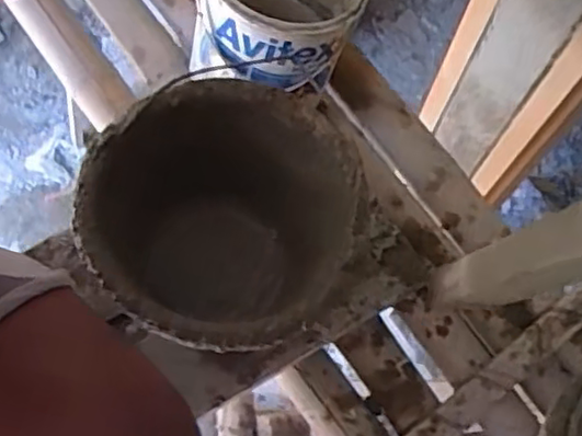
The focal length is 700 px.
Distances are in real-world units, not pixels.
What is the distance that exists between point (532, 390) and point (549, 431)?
197mm

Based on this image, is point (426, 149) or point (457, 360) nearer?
point (457, 360)

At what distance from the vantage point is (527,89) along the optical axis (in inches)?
42.47

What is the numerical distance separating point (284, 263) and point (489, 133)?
0.587 m

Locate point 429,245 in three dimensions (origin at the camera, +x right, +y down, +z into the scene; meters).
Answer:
(0.168, 0.034, 0.868)

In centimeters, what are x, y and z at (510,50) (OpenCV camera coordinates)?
(32.6, -24.9, 107.5)

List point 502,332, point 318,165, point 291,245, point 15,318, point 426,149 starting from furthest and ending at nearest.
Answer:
point 426,149 > point 502,332 > point 291,245 > point 318,165 > point 15,318

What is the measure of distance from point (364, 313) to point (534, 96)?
1.648 feet

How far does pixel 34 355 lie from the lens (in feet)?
1.176

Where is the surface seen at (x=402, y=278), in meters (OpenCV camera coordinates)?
(0.123, 0.067, 0.784)

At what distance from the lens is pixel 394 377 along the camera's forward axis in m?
0.805

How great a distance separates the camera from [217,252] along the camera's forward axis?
773mm

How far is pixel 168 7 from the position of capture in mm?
963

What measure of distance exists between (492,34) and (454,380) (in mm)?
550

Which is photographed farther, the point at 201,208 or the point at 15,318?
the point at 201,208

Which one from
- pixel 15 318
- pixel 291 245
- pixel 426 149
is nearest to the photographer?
pixel 15 318

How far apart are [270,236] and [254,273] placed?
0.045 m

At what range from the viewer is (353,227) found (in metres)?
0.609

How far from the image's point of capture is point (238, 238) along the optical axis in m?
0.769

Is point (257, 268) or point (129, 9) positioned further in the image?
point (129, 9)

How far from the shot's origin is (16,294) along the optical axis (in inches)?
14.94

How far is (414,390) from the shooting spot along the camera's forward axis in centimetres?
79.9

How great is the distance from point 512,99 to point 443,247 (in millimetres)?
373
